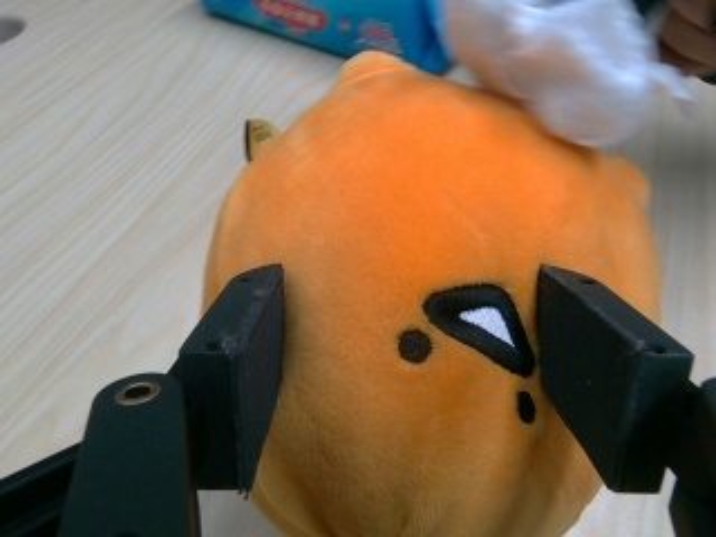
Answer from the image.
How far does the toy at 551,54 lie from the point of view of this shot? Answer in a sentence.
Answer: The camera is 11.3 cm from the toy at 551,54.
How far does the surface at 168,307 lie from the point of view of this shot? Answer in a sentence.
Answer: The camera is 20.5 cm from the surface at 168,307.
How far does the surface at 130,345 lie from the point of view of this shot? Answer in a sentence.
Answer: The camera is 19.4 cm from the surface at 130,345.
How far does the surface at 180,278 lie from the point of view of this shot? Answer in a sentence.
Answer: The camera is 21.4 cm from the surface at 180,278.
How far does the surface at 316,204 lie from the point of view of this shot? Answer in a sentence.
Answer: The camera is 9.9 cm from the surface at 316,204.
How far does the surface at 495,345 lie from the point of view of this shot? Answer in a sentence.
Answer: The camera is 9.0 cm from the surface at 495,345.
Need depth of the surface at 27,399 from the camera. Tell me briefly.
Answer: About 18.1 cm.
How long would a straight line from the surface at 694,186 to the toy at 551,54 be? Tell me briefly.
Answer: 18.1 cm
